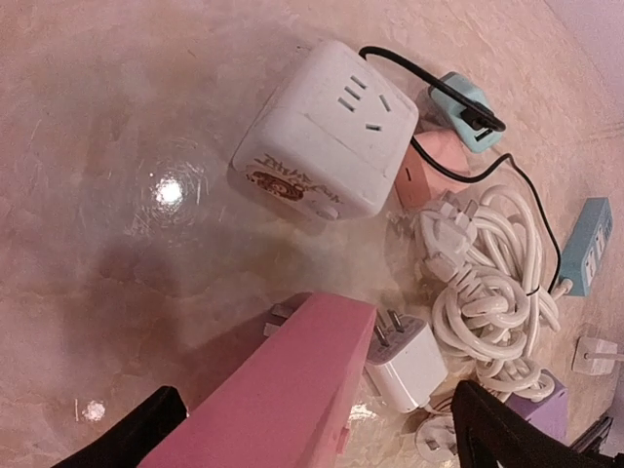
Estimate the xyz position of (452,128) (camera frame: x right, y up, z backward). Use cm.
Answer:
(8.7, 6.6, -19.6)

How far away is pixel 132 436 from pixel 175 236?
100 millimetres

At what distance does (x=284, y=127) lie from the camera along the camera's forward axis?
0.114m

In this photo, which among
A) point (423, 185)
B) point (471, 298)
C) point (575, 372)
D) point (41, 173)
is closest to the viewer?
point (41, 173)

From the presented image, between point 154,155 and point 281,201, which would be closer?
point 154,155

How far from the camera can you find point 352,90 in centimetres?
12.6

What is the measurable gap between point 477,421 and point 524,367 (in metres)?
0.175

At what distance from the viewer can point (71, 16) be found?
0.122 meters

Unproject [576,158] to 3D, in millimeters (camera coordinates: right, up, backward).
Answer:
(347, 100, -354)

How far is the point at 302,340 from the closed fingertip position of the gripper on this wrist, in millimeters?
26

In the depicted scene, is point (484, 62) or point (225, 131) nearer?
point (225, 131)

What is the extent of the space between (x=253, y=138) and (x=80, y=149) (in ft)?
0.276

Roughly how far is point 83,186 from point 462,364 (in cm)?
26.9

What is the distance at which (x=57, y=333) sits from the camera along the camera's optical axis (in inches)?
4.83

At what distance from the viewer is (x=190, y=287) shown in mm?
152

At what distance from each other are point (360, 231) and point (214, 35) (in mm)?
135

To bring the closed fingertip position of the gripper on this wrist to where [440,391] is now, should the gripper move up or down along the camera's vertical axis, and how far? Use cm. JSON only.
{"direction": "down", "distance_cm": 6.4}

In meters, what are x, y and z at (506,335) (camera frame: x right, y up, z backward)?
(0.116, -0.061, -0.179)

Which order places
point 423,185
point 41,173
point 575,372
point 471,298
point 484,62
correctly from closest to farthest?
point 41,173 < point 471,298 < point 423,185 < point 484,62 < point 575,372

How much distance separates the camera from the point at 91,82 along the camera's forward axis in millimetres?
130

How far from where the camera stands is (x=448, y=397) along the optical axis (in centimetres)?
22.7

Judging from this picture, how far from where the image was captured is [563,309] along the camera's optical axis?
32.2cm

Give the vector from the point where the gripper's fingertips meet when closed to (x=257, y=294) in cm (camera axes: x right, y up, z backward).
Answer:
(-2.8, 2.1, -7.2)

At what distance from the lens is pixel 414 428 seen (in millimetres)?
213

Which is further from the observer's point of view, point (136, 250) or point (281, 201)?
point (281, 201)

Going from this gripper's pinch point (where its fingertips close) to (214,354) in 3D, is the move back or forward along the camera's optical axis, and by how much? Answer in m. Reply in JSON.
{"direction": "forward", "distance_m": 0.062}

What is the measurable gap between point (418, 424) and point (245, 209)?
19.2 centimetres
